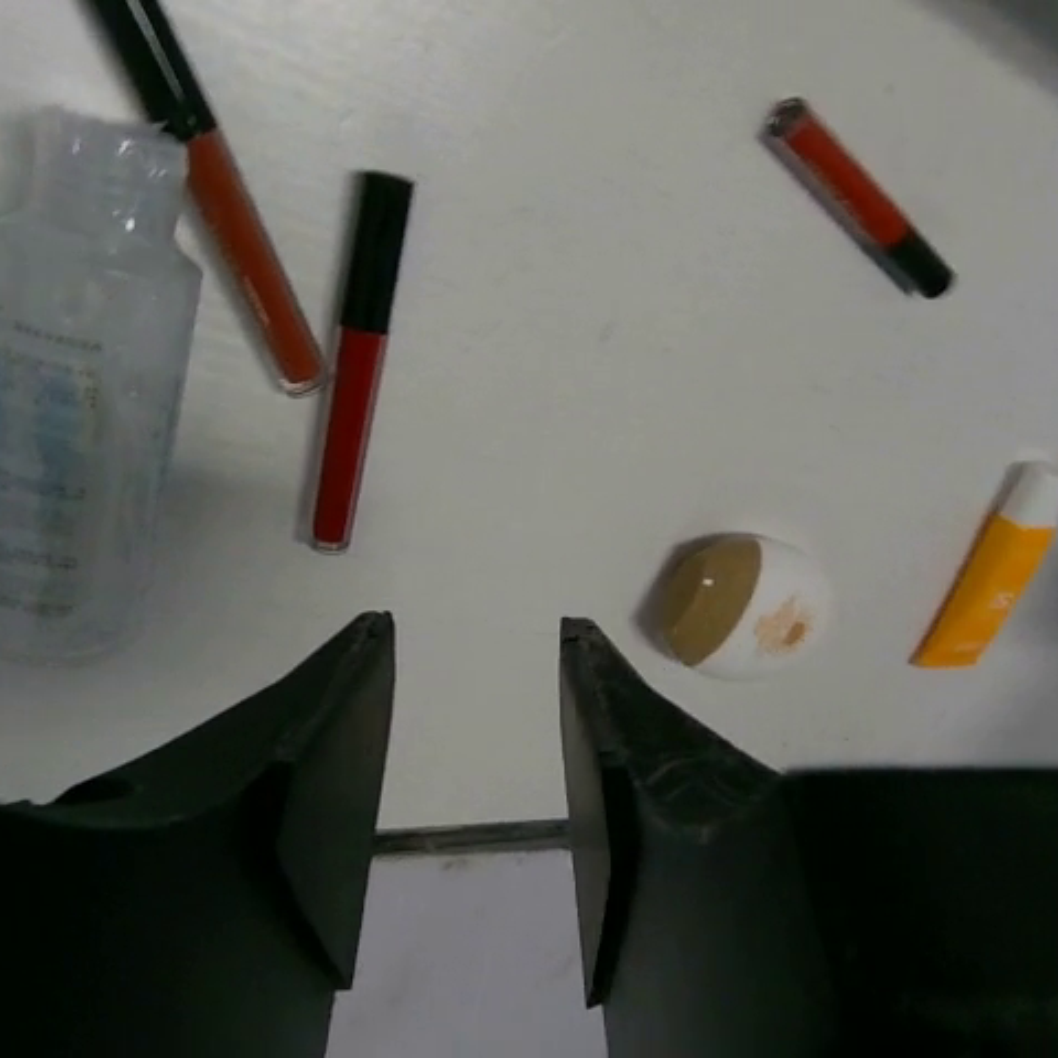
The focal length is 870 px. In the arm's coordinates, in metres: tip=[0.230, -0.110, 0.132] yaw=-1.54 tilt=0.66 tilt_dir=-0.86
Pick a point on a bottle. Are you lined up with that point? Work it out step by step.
Bottle: pixel (89, 307)
Where the gripper would land if it went straight down: (275, 432)
Error right in the image ~ -0.043 m
Error up in the image ~ 0.046 m
Image right, in the arm's axes = (cos(yaw), sin(yaw)) = (cos(-1.54), sin(-1.54)) = (0.031, -1.000)
Image up, in the arm's axes = (-sin(yaw), cos(yaw)) = (1.000, 0.031)
Move = error right * image right + error up * image up = -0.043 * (0.031, -1.000) + 0.046 * (1.000, 0.031) = (0.045, 0.044) m
New position = tip + move = (0.230, -0.110) + (0.045, 0.044) = (0.275, -0.066) m
Length of the move = sqrt(0.045**2 + 0.044**2) = 0.063 m
Lined up (within 0.02 m)? 0.063 >= 0.02, so no
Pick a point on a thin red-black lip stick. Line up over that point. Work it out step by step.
Thin red-black lip stick: pixel (382, 208)
Where the gripper would land if it went straight down: (275, 432)
Error right in the image ~ 0.029 m
Error up in the image ~ 0.057 m
Image right, in the arm's axes = (cos(yaw), sin(yaw)) = (cos(-1.54), sin(-1.54)) = (0.031, -1.000)
Image up, in the arm's axes = (-sin(yaw), cos(yaw)) = (1.000, 0.031)
Move = error right * image right + error up * image up = 0.029 * (0.031, -1.000) + 0.057 * (1.000, 0.031) = (0.058, -0.027) m
New position = tip + move = (0.230, -0.110) + (0.058, -0.027) = (0.288, -0.137) m
Length of the move = sqrt(0.058**2 + (-0.027)**2) = 0.064 m
Lined up before the move (within 0.02 m)? 0.064 >= 0.02, so no
